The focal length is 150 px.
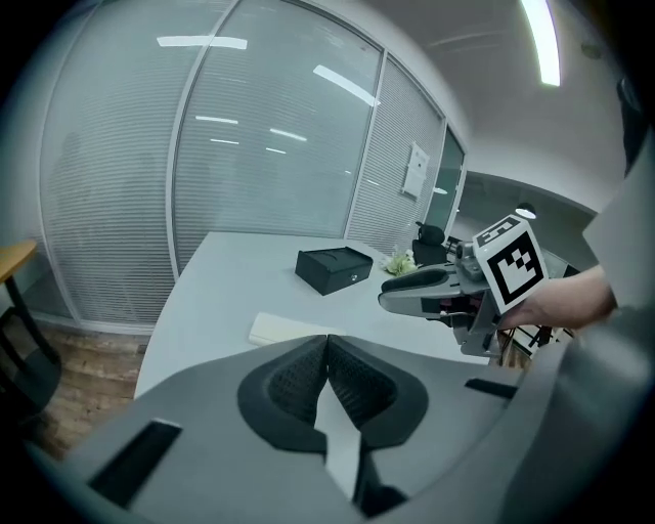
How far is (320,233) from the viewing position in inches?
42.25

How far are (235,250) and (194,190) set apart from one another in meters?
0.423

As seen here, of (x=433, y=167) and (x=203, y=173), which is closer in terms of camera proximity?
(x=203, y=173)

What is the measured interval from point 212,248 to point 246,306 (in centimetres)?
39.8

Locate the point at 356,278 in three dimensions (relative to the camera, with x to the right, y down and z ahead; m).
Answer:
(0.103, 0.061, 0.525)

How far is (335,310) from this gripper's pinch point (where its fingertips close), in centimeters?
28.0

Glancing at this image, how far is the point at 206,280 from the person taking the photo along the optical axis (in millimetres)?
362

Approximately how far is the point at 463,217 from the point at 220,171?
13.721 feet

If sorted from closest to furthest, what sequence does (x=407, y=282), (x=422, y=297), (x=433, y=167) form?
(x=422, y=297) < (x=407, y=282) < (x=433, y=167)

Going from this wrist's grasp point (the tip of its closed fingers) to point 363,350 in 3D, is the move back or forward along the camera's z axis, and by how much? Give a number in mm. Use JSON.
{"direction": "back", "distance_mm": 27}

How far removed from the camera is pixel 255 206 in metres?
0.791

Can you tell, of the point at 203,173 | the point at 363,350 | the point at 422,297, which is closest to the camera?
the point at 363,350

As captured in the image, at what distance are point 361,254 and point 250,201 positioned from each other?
65.2 centimetres

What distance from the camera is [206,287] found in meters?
0.341

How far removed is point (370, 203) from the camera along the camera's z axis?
118.7 cm

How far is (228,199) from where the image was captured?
705 mm

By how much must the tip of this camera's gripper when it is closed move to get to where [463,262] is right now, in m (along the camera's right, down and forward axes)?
(0.164, -0.052, 0.049)

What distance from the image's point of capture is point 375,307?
0.425m

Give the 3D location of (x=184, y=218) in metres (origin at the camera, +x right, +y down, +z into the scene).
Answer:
(-0.732, -0.220, 0.621)

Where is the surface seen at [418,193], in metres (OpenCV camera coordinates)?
(0.973, -0.718, 1.443)

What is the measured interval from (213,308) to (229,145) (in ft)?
2.565

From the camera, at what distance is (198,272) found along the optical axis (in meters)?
0.384

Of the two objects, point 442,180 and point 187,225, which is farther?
point 442,180

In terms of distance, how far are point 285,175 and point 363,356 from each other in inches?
36.89

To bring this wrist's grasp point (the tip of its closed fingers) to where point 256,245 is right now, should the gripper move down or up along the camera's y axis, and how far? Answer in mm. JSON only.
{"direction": "up", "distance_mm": 127}

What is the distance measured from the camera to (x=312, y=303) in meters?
0.390

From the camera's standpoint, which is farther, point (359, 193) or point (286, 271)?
point (359, 193)
